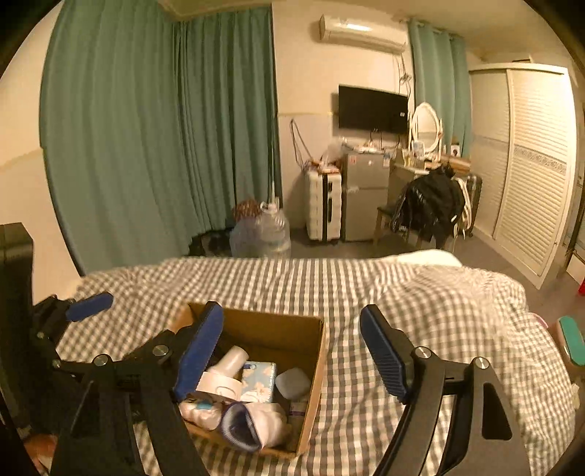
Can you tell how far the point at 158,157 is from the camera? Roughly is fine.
1.4 m

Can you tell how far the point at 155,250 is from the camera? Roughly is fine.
1.3 m

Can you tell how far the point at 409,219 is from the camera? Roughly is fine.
1.2 m

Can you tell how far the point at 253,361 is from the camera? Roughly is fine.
0.3 m

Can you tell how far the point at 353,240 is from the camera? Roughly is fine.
1.9 m

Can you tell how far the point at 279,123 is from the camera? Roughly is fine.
1.9 m

